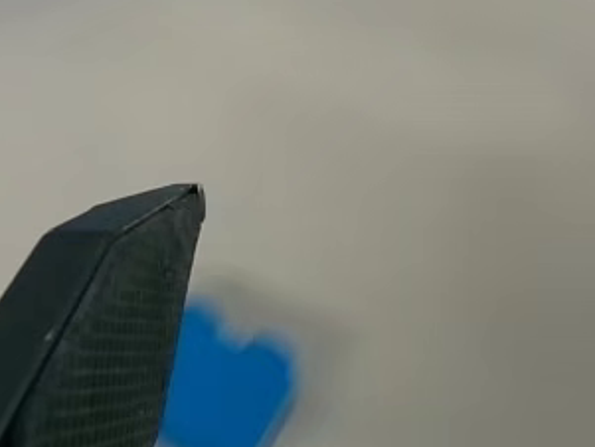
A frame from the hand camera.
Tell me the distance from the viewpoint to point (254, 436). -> Looks like 0.144 m.
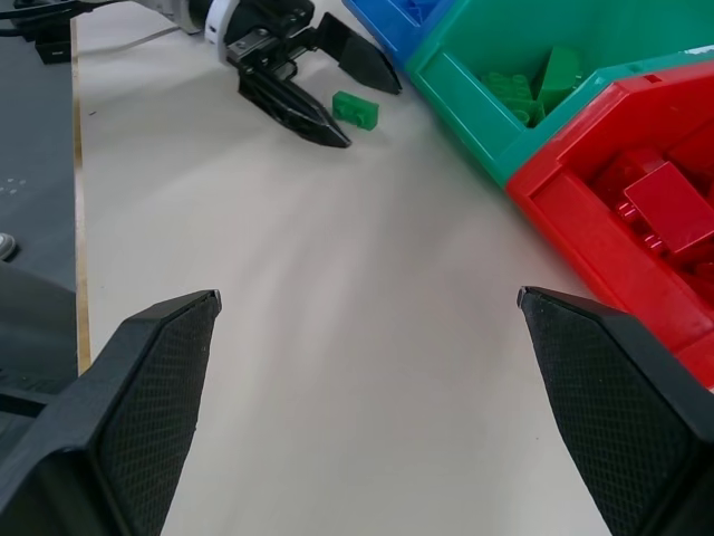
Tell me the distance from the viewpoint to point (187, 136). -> Looks like 0.287 m.
